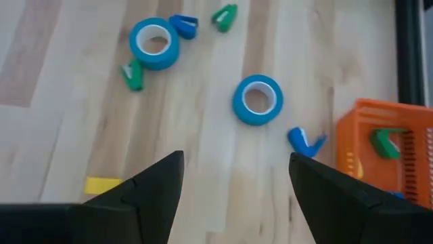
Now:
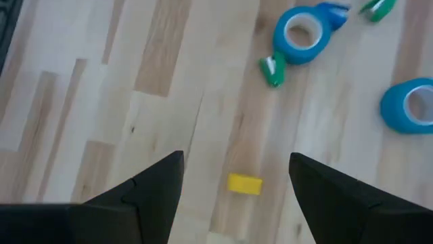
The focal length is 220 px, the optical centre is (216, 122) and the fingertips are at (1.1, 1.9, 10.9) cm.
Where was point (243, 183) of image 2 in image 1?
[99, 184]
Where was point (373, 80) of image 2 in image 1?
[226, 79]
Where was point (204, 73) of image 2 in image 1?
[68, 82]
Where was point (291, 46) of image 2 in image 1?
[142, 53]
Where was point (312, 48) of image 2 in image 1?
[162, 54]
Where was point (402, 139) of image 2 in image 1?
[251, 128]
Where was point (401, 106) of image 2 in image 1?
[241, 100]
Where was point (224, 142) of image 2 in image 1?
[87, 147]
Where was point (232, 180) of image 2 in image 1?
[89, 183]
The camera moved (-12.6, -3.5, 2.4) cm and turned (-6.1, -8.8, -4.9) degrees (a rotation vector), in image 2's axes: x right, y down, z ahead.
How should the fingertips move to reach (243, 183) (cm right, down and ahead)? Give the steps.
In image 1: (99, 184)
Lens distortion: small
With the camera's turn undone = (99, 184) rotated by (6.1, 8.8, 4.9) degrees = (138, 148)
Disparity in x = 138 - 243 = -105 px
Pixels from centre = 138 - 216 = -78 px
Depth = (focal length × move right - pixels from centre × move ahead) / disparity = (220 × (-12.6) - (-78) × 2.4) / (-105) = (-2772 - (-187.2)) / (-105) = -2584.8 / (-105) = 24.6 cm
Right of the camera = (x - centre x) × depth / focal length = (243 - 216) × 24.6 / 220 = 3.0 cm
Down from the camera = (y - centre y) × depth / focal length = (183 - 122) × 24.6 / 220 = 6.8 cm
Offset = (right, down, depth) - fingertips = (3.0, 6.8, 24.6) - (1.1, 1.9, 10.9) = (1.9, 4.9, 13.7) cm
If I closed now, would that point be between the fingertips? no
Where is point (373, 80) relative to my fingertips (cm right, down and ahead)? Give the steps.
In image 1: (226, 79)
Lens distortion: small
With the camera's turn undone = (226, 79) rotated by (6.1, 8.8, 4.9) degrees = (266, 55)
Disparity in x = 266 - 373 = -107 px
Pixels from centre = 266 - 216 = 50 px
Depth = (focal length × move right - pixels from centre × move ahead) / disparity = (220 × (-12.6) - 50 × 2.4) / (-107) = (-2772 - 120) / (-107) = -2892 / (-107) = 27.0 cm
Right of the camera ≈ 19.5 cm
Down from the camera ≈ -5.3 cm
Offset = (right, down, depth) - fingertips = (19.5, -5.3, 27.0) - (1.1, 1.9, 10.9) = (18.4, -7.2, 16.1) cm
If I closed now, would that point be between the fingertips? no
